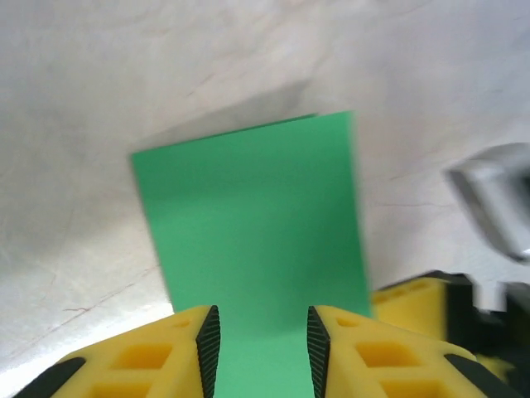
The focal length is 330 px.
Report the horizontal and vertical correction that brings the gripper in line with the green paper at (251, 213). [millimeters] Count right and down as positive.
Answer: -5, -5
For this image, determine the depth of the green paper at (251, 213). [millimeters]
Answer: 142
